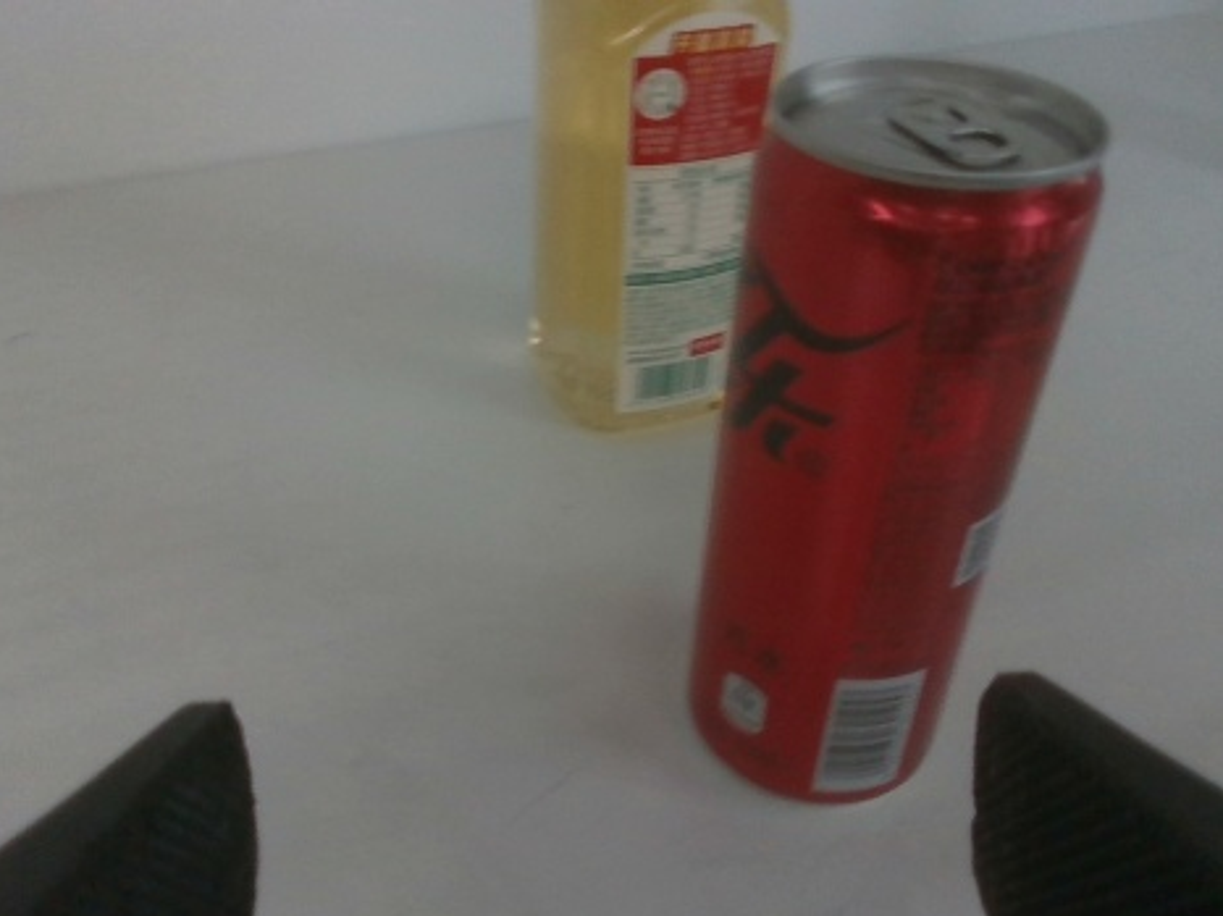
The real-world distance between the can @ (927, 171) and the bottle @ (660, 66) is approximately 15 centimetres.
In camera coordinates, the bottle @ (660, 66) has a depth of 31 centimetres.
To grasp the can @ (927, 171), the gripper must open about 5 centimetres.
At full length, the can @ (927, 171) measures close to 15 centimetres.
